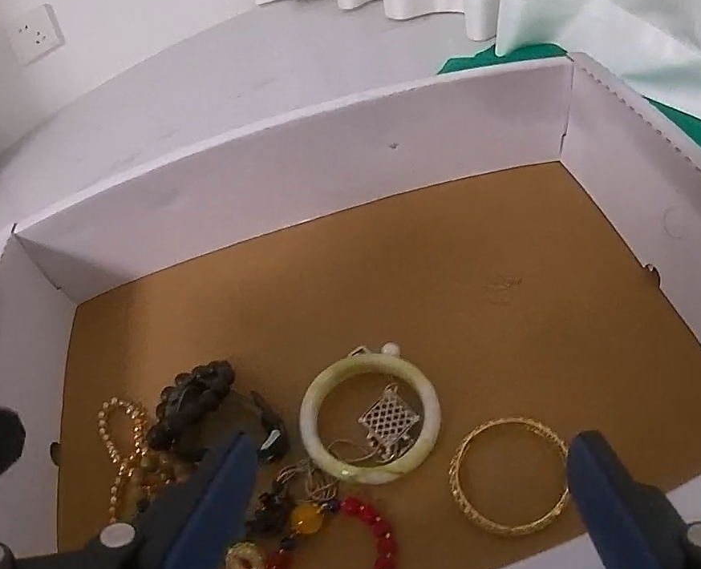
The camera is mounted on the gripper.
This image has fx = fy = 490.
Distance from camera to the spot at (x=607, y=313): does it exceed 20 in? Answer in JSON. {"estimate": false}
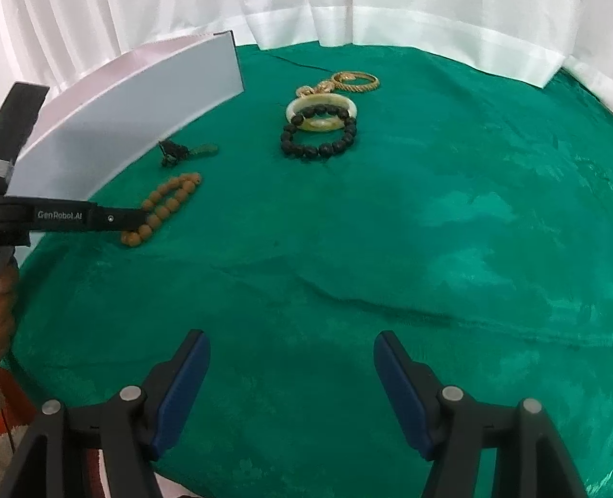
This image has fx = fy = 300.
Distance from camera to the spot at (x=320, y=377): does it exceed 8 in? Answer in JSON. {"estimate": false}
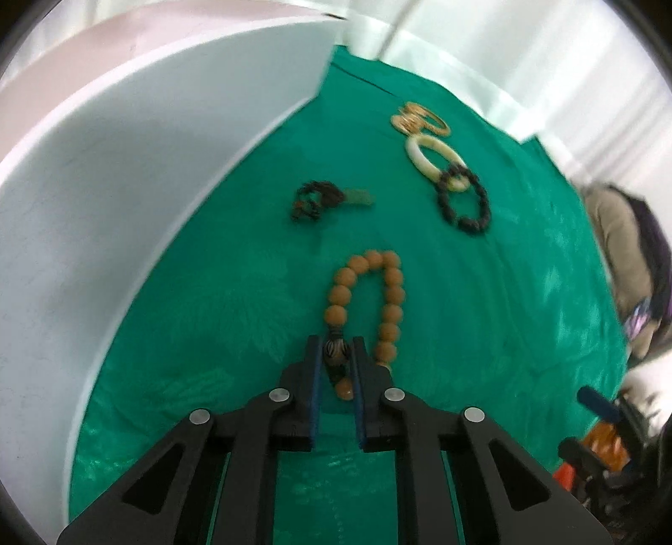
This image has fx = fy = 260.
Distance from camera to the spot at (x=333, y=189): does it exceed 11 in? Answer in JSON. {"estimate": false}
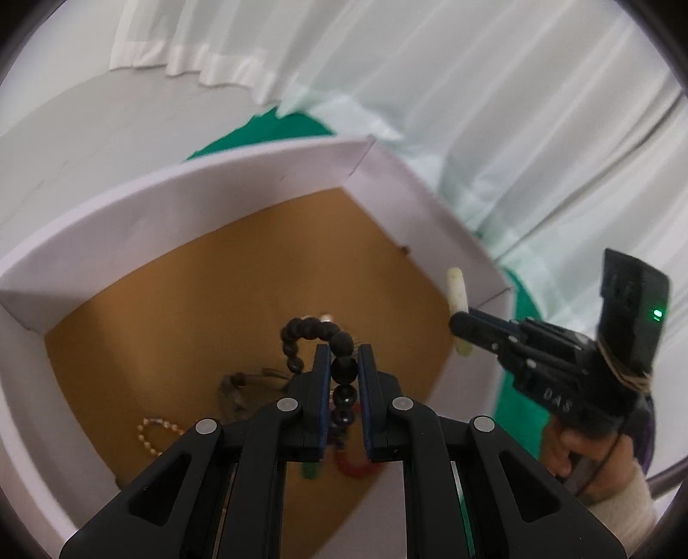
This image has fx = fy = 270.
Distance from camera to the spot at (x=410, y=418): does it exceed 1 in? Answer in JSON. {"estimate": true}
